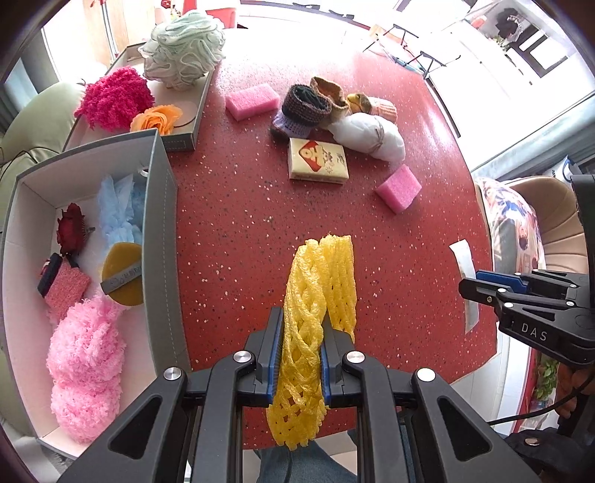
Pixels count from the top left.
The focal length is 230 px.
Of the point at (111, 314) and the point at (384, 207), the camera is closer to the point at (111, 314).
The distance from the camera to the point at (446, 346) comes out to 310 millimetres.
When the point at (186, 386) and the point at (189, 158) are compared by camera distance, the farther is the point at (189, 158).
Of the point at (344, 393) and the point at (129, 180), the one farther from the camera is the point at (129, 180).
